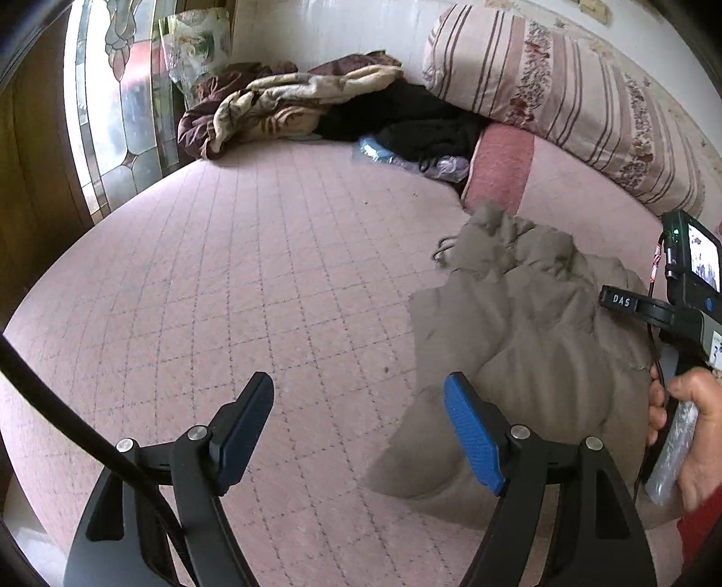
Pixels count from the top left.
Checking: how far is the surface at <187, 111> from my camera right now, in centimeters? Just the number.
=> 46
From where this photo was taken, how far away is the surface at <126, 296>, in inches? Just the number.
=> 9
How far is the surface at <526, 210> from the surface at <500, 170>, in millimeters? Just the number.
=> 90
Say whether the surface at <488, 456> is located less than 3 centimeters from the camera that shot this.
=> no
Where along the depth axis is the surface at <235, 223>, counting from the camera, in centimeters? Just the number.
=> 33
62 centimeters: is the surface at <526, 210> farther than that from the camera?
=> no
